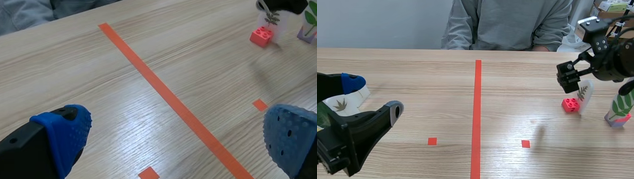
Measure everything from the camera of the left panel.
[INFO] the red brick near (261, 35) width (real): 4cm
